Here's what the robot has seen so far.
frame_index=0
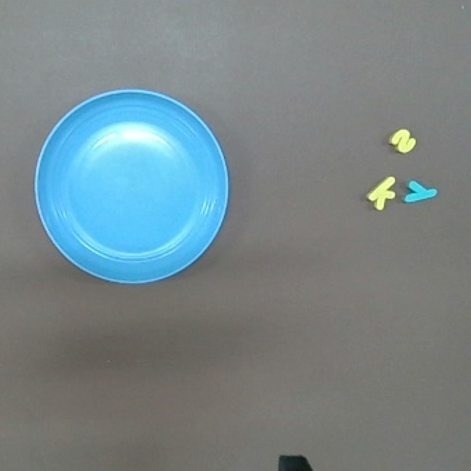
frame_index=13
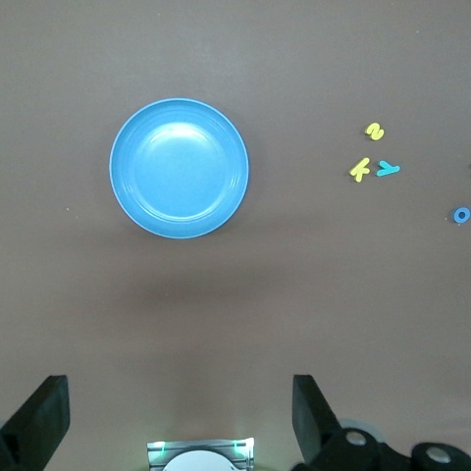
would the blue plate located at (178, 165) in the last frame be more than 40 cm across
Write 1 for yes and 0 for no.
0
